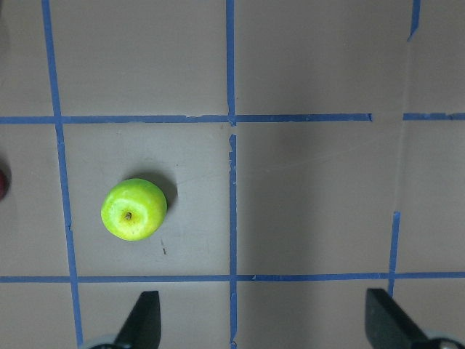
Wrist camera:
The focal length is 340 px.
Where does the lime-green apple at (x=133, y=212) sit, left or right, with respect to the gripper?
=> left
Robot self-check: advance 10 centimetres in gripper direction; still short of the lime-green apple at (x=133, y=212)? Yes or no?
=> yes
